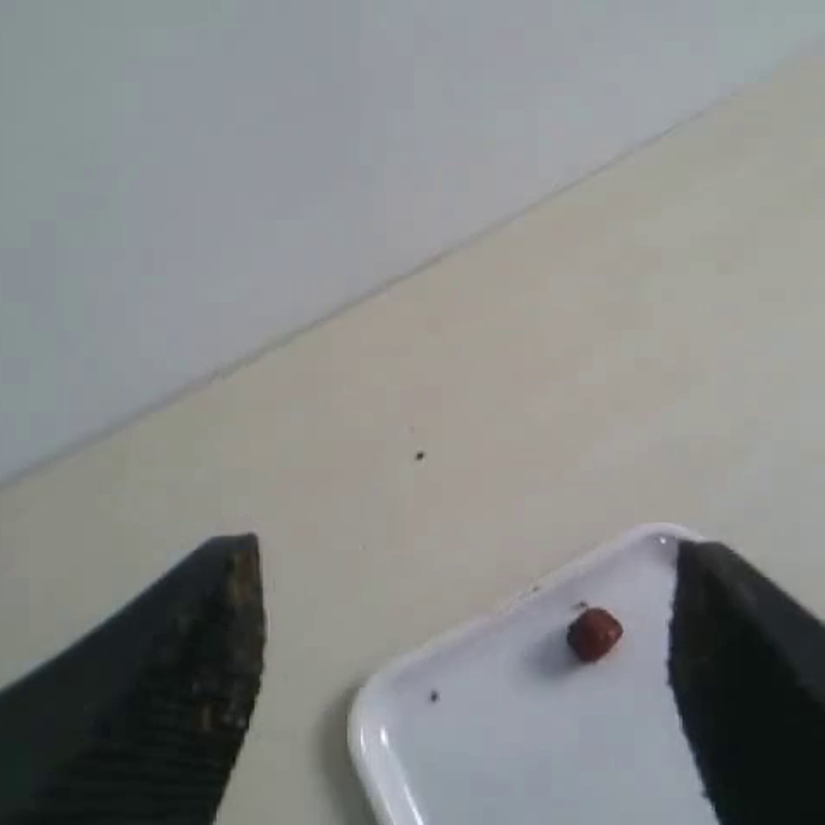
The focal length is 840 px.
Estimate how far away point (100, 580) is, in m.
0.420
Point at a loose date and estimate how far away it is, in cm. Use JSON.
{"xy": [593, 635], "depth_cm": 37.8}
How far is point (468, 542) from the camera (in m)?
0.422
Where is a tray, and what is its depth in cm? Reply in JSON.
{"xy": [504, 757], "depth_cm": 37.0}
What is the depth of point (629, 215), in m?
0.525
